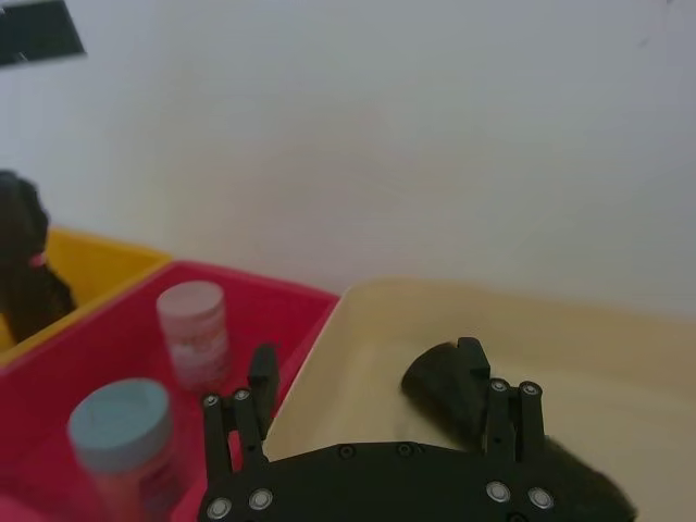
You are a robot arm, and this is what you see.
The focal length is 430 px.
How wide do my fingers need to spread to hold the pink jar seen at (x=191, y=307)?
~1.8 in
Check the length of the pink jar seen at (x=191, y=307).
~3.6 in
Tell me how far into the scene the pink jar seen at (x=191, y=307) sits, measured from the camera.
~12.8 in
